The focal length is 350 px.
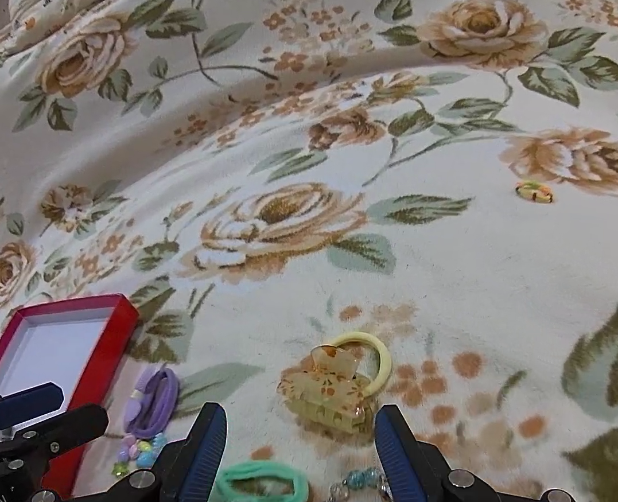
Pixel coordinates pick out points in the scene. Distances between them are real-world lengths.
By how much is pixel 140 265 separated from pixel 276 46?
317 mm

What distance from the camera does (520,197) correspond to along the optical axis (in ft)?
0.679

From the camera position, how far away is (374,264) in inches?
8.07

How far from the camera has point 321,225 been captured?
24.9 cm

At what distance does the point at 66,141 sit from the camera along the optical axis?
1.366 ft

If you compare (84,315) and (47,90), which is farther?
(47,90)

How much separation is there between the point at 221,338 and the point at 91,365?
0.100m

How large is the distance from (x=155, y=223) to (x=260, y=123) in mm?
177

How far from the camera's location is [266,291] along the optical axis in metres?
0.219

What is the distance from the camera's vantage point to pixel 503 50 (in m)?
0.355

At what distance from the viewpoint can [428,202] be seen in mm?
231

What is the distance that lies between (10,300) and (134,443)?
44.6cm

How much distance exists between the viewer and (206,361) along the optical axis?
0.646 feet

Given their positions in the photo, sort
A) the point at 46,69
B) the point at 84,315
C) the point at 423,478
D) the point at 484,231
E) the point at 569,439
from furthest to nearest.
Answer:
the point at 46,69
the point at 84,315
the point at 484,231
the point at 569,439
the point at 423,478

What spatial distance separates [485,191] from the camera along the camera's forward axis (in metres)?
0.222

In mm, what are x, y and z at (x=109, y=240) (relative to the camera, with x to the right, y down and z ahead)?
(-240, -22, 381)

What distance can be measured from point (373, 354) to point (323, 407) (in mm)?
36

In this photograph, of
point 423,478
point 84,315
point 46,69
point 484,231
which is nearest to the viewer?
point 423,478

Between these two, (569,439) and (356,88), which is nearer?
(569,439)

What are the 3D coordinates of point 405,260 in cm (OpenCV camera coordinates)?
(5.5, 0.4, 19.9)

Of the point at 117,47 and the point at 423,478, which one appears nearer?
the point at 423,478

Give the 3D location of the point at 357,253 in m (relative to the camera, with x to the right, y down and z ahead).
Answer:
(0.030, 0.001, 0.216)

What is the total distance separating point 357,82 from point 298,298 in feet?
1.058
